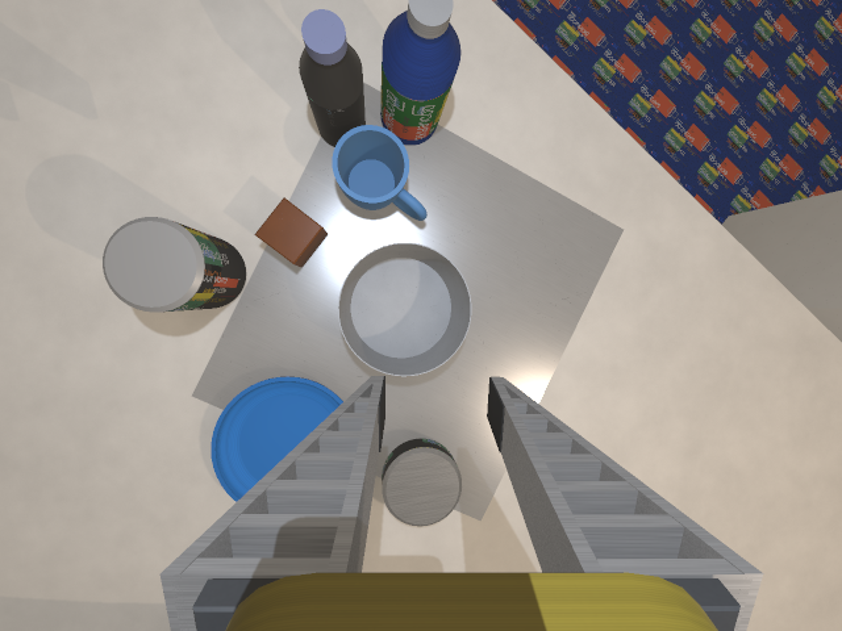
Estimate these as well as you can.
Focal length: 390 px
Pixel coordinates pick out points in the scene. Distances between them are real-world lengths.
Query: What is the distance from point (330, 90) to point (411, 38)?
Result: 7.2 centimeters
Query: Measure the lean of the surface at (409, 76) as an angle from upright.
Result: 29 deg
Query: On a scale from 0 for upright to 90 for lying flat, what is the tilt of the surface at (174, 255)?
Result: 90 deg
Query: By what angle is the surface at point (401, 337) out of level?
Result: 0 deg
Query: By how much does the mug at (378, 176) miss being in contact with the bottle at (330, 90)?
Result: 0.8 centimeters
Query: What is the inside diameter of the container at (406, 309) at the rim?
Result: 12.3 centimeters
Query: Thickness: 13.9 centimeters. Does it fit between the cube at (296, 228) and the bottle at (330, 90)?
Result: no
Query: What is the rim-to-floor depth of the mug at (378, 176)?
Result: 5.9 centimeters
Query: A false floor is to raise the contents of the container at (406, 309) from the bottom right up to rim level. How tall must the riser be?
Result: 6.2 centimeters
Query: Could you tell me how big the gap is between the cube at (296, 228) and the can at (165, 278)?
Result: 3.0 centimeters
